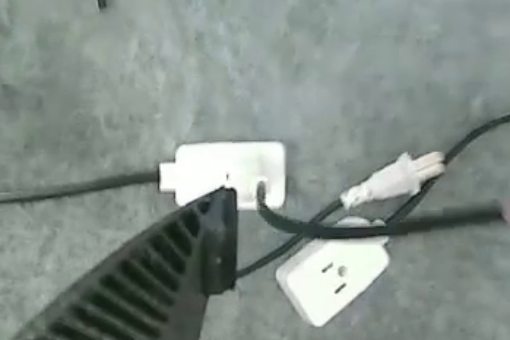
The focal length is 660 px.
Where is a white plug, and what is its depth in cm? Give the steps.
Position in the image: (323, 279)
Edges: (292, 304), (368, 239)
Span in pixels = √((368 − 292)² + (304 − 239)²) = 100 px
Actual span ≈ 4.7 cm
Distance from the camera = focal length × actual span / span in pixels = 660 × 4.7 / 100 = 31.0 cm
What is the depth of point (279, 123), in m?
0.326
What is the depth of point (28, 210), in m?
0.292
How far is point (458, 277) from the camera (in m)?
0.349
